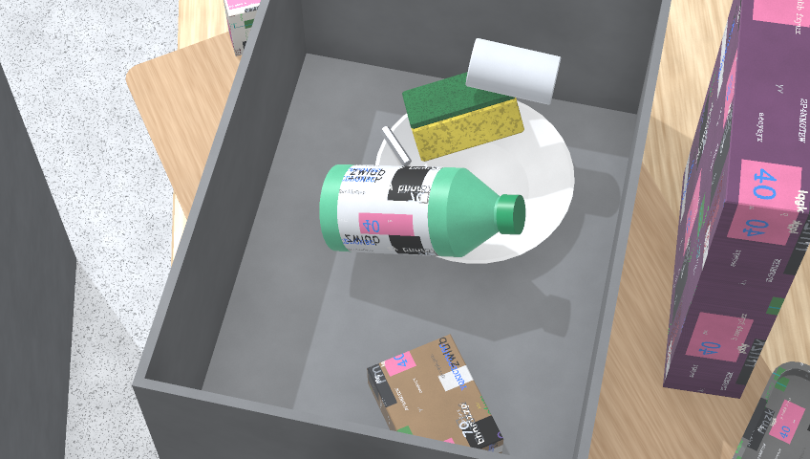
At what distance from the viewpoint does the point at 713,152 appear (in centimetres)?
111.0

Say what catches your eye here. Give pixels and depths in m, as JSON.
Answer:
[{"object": "bottle", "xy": [414, 210], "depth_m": 1.202}, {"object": "sponge", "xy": [458, 117], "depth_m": 1.268}]

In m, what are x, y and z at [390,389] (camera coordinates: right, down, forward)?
(-0.011, 0.119, 1.205)

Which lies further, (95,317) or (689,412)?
(95,317)

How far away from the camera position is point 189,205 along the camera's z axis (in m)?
1.321

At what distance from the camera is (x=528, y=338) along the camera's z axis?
1.258m

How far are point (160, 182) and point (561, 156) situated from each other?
111.4cm

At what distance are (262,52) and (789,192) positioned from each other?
0.426 meters

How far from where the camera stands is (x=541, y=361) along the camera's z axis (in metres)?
1.248

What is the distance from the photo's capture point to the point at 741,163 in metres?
1.004

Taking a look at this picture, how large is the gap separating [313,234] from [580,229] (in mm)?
215

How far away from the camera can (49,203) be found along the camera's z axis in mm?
2085

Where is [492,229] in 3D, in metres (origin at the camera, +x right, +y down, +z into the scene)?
(0.065, 0.000, 1.206)

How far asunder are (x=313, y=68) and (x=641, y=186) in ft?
0.971

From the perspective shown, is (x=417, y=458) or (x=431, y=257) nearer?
(x=417, y=458)

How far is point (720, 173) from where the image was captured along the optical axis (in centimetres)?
104.1

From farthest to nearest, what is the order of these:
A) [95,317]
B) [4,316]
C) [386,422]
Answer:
[95,317] > [4,316] > [386,422]

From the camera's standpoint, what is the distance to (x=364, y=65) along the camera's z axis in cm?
138.3
